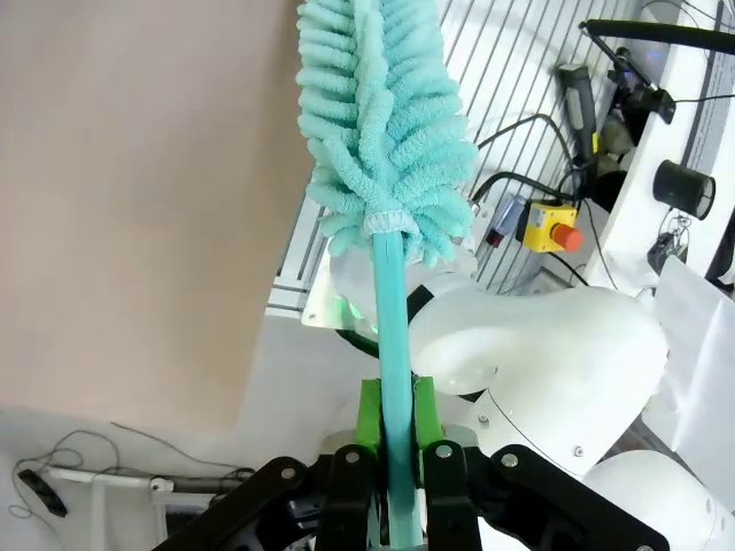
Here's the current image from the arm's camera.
In terms of distance to the camera, between point [223, 20] and the duster handle at [392, 299] the larger belongs to point [223, 20].
The estimated distance from the duster handle at [392, 299] to point [223, 20] is 27.3 cm.
Measured from the camera, point [679, 361] is 57.6 cm away.
Point [565, 342] is at a depth of 28.2 cm.
